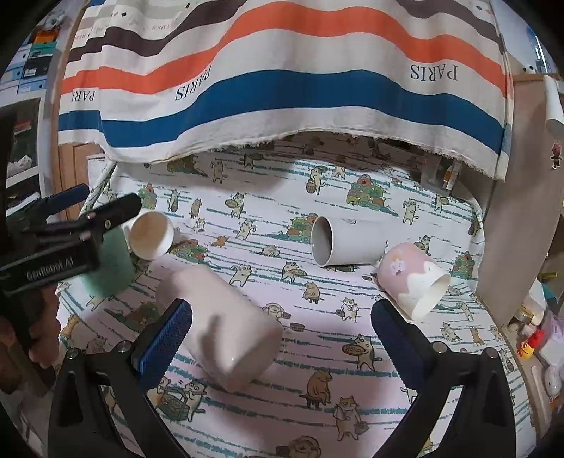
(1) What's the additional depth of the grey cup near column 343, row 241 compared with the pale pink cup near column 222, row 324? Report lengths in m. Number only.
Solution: 0.163
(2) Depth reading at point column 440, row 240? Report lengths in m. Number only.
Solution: 0.365
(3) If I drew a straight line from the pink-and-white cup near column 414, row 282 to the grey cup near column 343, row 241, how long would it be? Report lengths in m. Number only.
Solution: 0.119
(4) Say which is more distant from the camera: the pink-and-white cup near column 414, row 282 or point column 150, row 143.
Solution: point column 150, row 143
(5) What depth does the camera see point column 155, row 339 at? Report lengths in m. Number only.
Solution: 0.069
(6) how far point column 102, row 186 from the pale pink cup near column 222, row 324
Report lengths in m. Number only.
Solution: 0.539
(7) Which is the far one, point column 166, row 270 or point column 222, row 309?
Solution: point column 166, row 270
